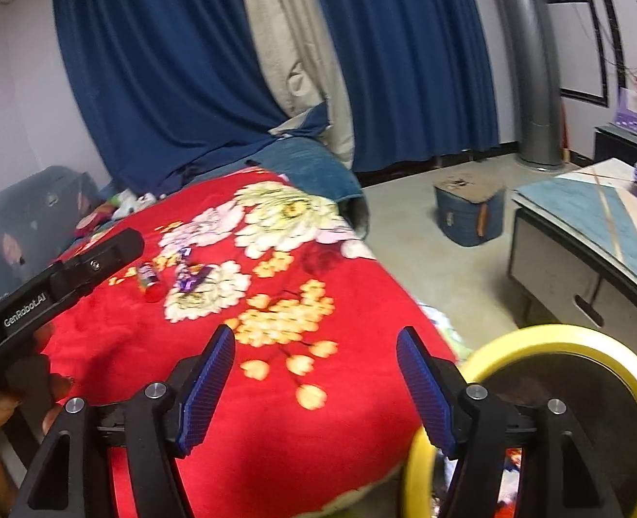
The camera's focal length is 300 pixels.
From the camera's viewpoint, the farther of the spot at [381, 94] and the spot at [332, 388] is the spot at [381, 94].
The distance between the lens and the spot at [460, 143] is 6 feet.
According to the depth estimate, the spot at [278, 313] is 1 foot from the camera.
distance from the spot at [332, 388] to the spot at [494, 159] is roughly 8 feet
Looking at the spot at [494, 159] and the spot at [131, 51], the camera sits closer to the spot at [131, 51].
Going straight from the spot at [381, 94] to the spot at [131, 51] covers 5 feet.
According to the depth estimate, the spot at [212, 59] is 4 feet from the camera.
